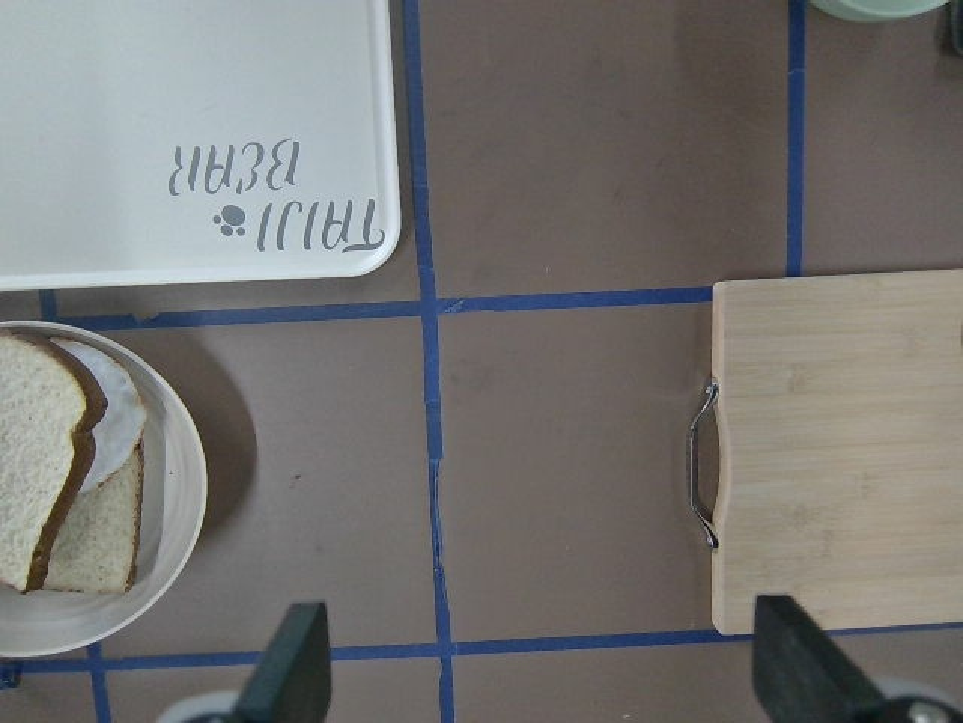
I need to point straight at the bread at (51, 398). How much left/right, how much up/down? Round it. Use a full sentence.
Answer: Relative to where the gripper currently aims, the bread at (51, 398) lies 27 cm left and 1 cm up.
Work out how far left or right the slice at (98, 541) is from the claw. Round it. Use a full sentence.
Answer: Taken left-right from the claw, the slice at (98, 541) is located 27 cm left.
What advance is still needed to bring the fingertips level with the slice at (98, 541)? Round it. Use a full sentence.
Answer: In the gripper's forward direction, the gap from the tips to the slice at (98, 541) measures 29 cm.
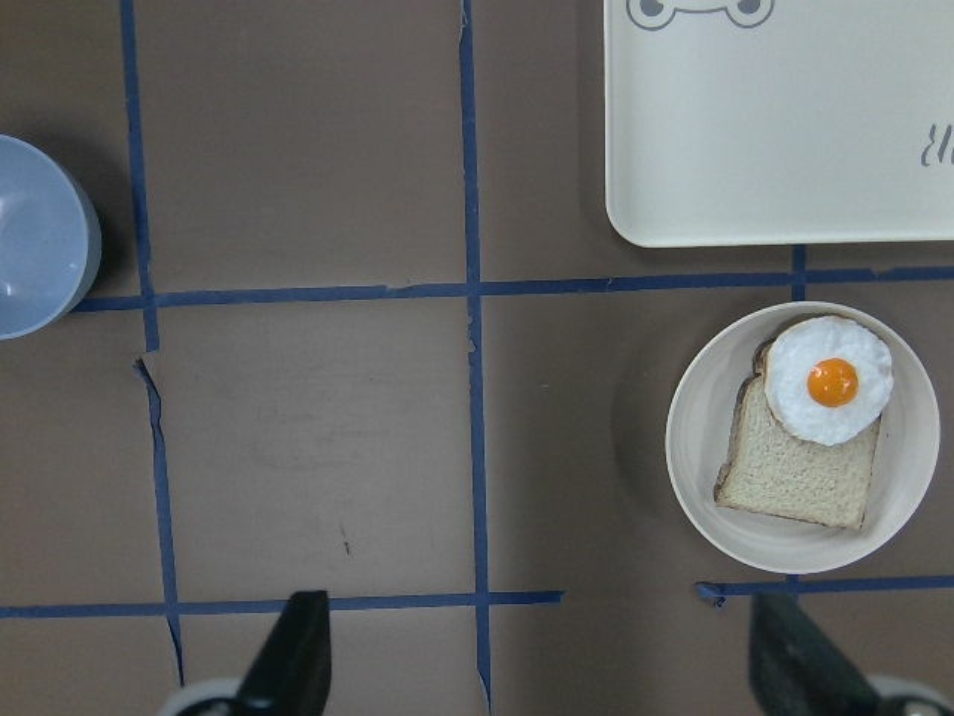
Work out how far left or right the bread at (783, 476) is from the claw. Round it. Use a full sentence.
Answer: Taken left-right from the claw, the bread at (783, 476) is located 21 cm right.
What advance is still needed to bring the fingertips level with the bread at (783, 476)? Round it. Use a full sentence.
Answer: In the gripper's forward direction, the gap from the tips to the bread at (783, 476) measures 34 cm.
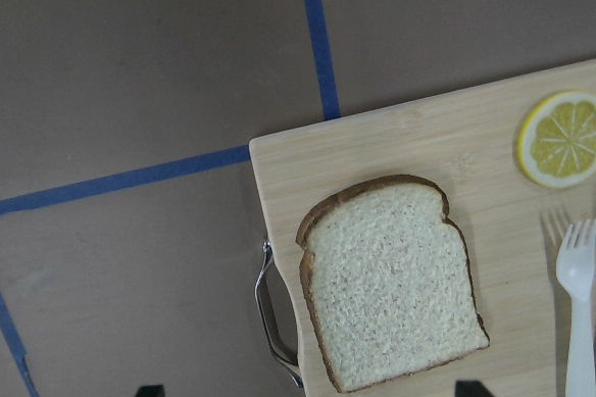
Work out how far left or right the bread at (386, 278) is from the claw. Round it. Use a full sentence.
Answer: Taken left-right from the claw, the bread at (386, 278) is located 6 cm right.
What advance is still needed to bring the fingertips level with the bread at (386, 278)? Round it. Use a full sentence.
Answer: In the gripper's forward direction, the gap from the tips to the bread at (386, 278) measures 15 cm.
